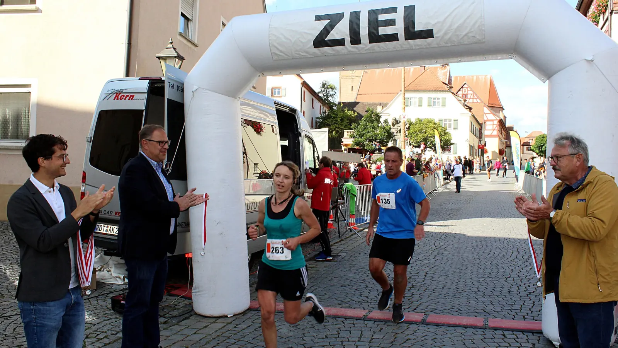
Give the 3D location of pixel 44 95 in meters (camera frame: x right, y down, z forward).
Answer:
(-6.46, -1.91, 11.71)

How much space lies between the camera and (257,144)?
7527mm

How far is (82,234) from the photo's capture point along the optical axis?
3.11 metres

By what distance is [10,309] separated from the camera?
5219 millimetres

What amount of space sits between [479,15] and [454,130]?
6597 cm

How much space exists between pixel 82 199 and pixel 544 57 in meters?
3.95

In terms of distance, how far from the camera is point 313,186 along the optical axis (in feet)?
28.5

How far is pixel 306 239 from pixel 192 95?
7.66ft

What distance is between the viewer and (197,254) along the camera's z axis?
533 centimetres

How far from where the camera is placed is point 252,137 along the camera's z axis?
7391mm

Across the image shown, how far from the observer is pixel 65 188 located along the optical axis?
3.09m

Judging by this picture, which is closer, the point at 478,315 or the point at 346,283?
the point at 478,315

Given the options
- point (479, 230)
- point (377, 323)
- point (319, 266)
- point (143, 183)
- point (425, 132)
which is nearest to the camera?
point (143, 183)

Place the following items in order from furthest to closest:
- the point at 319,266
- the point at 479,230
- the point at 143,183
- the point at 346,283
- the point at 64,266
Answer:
the point at 479,230
the point at 319,266
the point at 346,283
the point at 143,183
the point at 64,266

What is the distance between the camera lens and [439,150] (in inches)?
1161

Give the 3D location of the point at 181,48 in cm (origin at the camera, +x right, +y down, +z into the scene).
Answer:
(-376, -370, 1409)

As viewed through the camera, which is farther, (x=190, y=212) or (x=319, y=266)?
(x=319, y=266)

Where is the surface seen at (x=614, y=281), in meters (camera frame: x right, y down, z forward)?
(1.81, 0.64, 2.84)

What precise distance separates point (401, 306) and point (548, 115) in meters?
2.40

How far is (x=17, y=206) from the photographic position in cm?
273

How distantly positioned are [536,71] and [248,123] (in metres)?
4.14

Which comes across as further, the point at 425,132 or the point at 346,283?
the point at 425,132

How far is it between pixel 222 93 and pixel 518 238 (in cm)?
805
